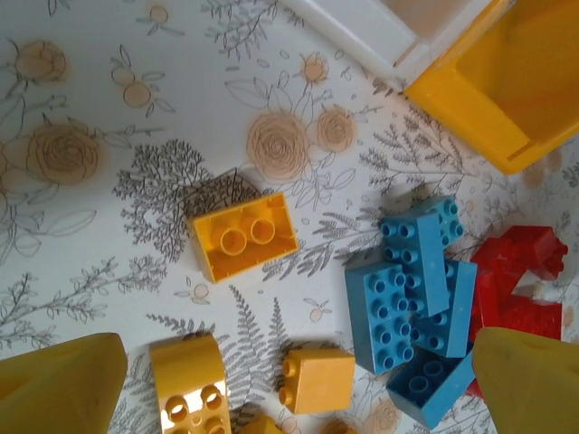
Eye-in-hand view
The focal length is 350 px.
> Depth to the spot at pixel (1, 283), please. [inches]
5.7 in.
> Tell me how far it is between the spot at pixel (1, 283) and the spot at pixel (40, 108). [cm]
7.6 cm.
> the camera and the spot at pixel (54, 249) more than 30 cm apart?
No.
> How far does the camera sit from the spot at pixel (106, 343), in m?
0.086 m.
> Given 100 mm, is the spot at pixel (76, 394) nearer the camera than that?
Yes.
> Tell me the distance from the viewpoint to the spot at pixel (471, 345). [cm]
24.2 cm.
